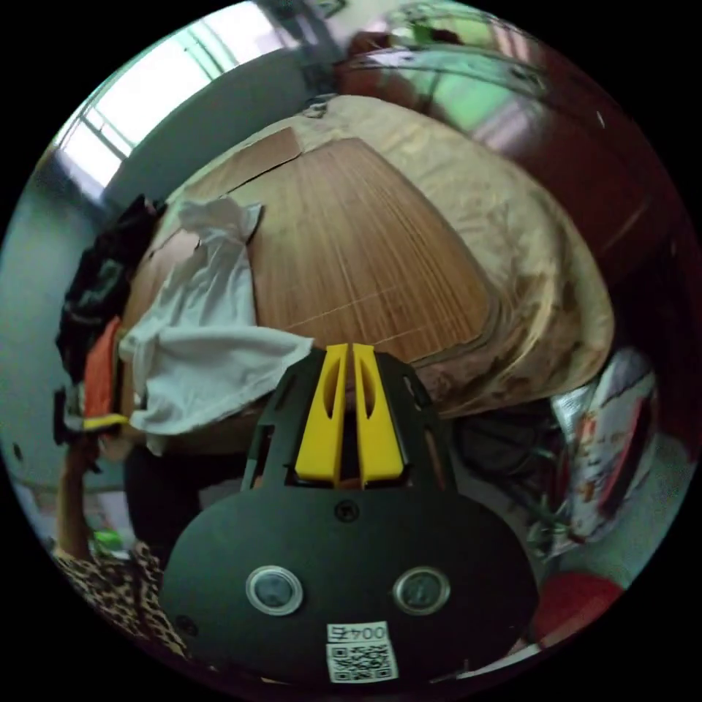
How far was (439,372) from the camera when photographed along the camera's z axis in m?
0.30

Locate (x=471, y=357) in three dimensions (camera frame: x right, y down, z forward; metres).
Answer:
(0.190, 0.000, 0.290)

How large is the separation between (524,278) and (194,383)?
71.3cm

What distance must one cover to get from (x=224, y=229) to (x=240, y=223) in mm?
64

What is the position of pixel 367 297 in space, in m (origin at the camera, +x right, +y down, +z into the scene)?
(0.028, -0.102, 0.343)

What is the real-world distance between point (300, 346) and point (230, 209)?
1.676 feet

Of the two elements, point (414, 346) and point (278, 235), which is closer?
point (414, 346)

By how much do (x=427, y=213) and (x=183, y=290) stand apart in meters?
0.71

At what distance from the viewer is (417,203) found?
0.37 meters

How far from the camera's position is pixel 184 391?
394mm

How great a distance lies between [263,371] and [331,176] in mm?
600

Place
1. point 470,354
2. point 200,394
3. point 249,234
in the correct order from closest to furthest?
point 470,354 < point 200,394 < point 249,234

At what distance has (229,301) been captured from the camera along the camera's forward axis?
0.42 m

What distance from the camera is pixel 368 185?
16.80 inches

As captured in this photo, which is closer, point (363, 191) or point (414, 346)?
point (414, 346)

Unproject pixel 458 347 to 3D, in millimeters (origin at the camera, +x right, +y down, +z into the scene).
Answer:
(164, -15, 285)

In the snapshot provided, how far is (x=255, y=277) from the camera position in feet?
1.41

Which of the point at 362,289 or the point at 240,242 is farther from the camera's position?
the point at 240,242

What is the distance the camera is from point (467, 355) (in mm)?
288

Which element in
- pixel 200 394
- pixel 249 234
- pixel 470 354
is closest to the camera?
pixel 470 354

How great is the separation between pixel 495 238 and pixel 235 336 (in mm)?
549

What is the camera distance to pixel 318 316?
1.183 ft

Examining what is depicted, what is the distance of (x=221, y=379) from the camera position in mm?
371
